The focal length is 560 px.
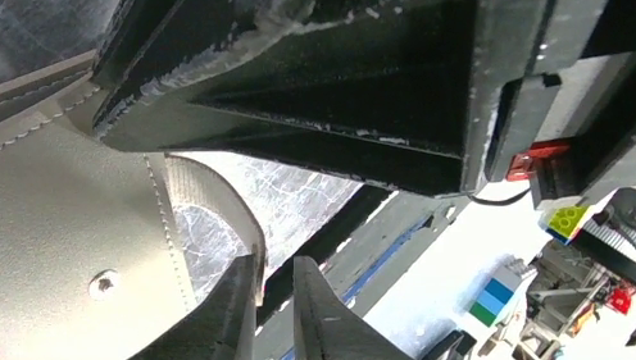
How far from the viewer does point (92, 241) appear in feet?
0.45

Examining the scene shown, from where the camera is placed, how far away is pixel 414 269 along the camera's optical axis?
16.84 inches

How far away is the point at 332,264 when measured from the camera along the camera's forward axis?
31.0 cm

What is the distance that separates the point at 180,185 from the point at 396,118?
8.7 centimetres

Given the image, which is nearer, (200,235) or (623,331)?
(200,235)

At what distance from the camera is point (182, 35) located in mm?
78

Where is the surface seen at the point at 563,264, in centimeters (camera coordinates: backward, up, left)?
(-432.4, -64.7, -185.6)

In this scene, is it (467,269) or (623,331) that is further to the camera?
(623,331)

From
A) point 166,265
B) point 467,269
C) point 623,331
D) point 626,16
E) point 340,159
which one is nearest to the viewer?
point 626,16

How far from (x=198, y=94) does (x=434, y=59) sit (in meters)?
0.04

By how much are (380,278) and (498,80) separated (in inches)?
12.74

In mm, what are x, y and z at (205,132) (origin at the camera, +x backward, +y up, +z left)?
(-116, 10, 24)

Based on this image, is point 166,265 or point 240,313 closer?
point 240,313

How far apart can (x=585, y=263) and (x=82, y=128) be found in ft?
15.12

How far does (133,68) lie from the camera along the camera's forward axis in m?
0.10

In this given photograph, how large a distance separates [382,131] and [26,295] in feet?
0.31

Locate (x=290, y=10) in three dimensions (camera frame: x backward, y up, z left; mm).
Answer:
(-52, 16, 3)

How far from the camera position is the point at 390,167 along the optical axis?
11.2cm

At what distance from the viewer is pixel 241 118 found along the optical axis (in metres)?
0.11

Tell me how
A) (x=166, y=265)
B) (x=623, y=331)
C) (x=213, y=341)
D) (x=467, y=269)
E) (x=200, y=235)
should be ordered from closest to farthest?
(x=213, y=341), (x=166, y=265), (x=200, y=235), (x=467, y=269), (x=623, y=331)

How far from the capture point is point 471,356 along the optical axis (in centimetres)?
72.1

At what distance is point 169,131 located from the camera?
4.54 inches

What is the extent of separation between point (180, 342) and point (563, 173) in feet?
0.22
